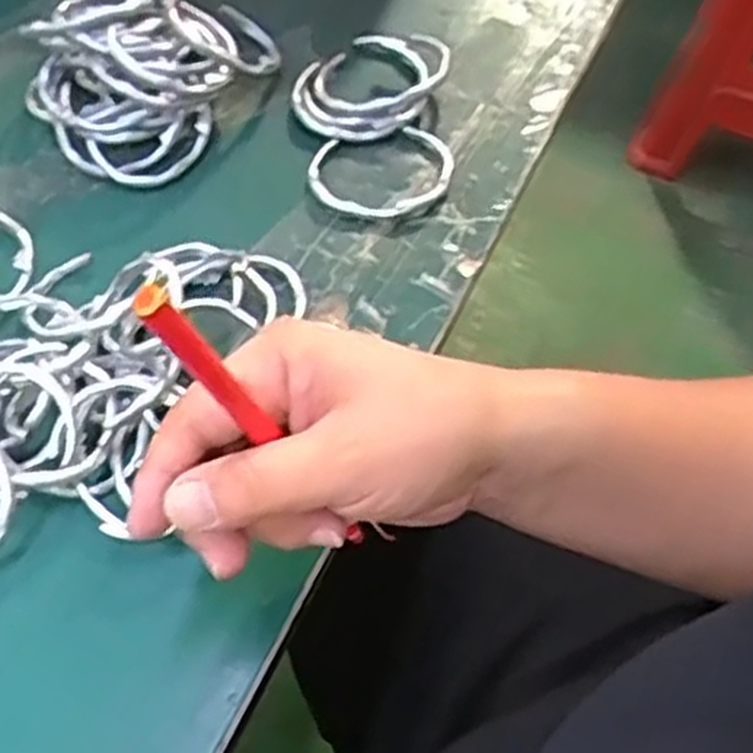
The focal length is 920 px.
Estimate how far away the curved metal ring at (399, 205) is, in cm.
43.7
